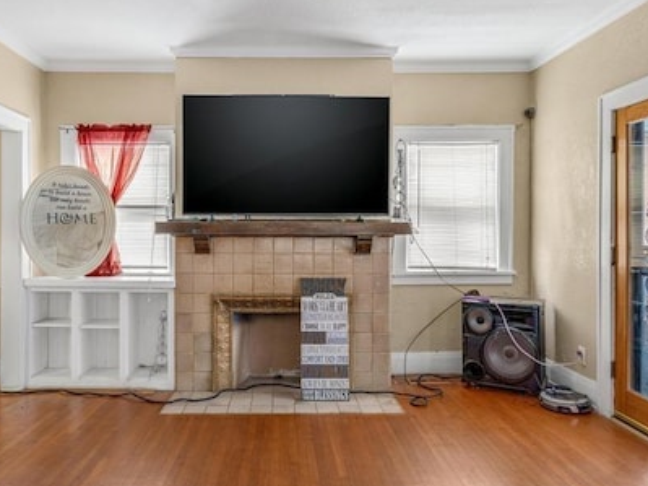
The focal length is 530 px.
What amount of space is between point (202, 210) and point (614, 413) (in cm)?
306

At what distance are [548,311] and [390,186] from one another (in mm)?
1616

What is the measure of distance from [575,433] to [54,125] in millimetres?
4394

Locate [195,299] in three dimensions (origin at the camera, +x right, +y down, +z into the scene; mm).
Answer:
(-956, 420, 3877)

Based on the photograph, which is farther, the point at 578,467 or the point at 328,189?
the point at 328,189

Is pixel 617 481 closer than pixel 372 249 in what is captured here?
Yes

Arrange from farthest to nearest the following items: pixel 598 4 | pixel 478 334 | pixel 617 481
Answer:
pixel 478 334
pixel 598 4
pixel 617 481

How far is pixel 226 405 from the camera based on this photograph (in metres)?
3.61

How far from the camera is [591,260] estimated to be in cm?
373

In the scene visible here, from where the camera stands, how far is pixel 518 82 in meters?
4.52

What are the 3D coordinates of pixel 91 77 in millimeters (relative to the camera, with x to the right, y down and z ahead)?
(-1930, -1374, 4250)

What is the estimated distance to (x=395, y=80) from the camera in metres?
4.45

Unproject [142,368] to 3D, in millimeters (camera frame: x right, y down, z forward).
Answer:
(-1478, 1012, 4218)

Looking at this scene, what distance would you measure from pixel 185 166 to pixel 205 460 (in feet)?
6.58

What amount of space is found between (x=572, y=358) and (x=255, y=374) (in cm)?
237

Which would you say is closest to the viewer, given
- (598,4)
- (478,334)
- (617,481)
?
(617,481)

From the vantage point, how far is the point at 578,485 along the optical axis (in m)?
2.62

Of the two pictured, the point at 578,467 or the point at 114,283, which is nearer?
the point at 578,467

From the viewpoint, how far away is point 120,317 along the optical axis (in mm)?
3903

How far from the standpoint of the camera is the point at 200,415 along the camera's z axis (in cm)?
344

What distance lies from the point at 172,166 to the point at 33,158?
109 cm

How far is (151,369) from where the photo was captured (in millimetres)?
4181

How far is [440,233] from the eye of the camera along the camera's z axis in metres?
4.50
